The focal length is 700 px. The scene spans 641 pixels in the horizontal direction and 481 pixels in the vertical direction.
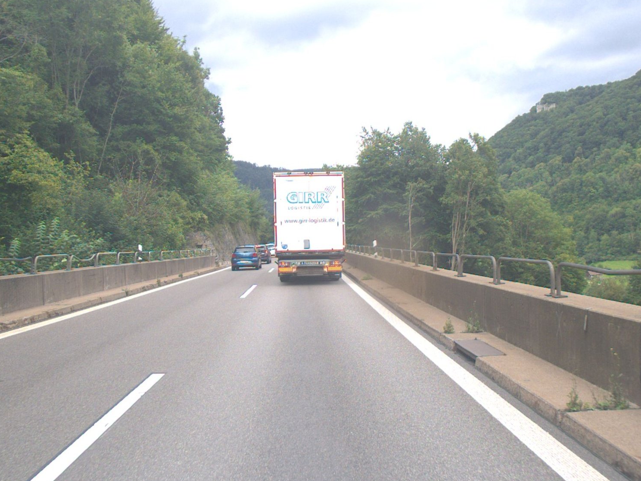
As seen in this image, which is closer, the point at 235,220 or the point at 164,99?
the point at 164,99

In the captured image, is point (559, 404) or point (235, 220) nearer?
point (559, 404)

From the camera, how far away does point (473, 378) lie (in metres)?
7.90

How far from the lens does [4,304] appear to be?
14.1 metres

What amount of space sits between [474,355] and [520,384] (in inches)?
80.3

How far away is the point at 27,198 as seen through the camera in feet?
121

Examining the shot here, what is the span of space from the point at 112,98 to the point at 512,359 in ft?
175

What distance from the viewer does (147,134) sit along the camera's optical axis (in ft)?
201

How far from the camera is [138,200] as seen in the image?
41570mm

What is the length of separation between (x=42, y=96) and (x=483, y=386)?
1538 inches

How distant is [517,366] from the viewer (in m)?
7.82

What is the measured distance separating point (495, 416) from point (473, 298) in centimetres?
560

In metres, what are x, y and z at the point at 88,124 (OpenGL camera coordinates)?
(-15.35, 7.28, -45.88)

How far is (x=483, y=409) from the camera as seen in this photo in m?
6.38

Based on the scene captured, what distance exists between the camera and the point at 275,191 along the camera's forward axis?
2436 centimetres

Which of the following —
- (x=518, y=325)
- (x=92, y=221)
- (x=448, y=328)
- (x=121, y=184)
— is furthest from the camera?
(x=121, y=184)

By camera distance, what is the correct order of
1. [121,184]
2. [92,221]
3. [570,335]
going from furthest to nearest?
[121,184], [92,221], [570,335]

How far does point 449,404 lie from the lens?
6.61 metres

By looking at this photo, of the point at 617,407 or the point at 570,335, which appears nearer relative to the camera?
the point at 617,407

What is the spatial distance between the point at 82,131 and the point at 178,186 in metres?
11.9

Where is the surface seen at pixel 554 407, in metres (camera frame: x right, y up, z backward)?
(2.05, -1.40, -6.12)

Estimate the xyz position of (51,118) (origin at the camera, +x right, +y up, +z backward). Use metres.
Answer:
(-16.01, 6.91, -41.36)

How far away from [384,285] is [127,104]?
35.6 meters
